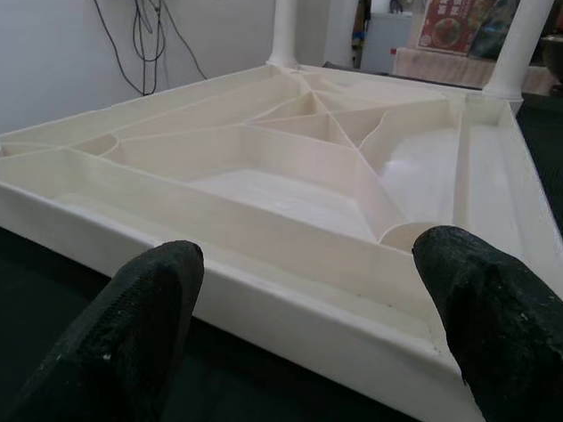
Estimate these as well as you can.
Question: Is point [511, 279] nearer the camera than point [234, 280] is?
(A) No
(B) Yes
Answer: (B) Yes

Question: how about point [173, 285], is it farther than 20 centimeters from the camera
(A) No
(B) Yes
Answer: (A) No

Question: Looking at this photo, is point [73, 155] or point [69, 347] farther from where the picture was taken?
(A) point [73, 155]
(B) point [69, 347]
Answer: (A) point [73, 155]

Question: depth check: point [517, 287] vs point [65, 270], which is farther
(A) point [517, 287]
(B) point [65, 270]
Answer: (B) point [65, 270]

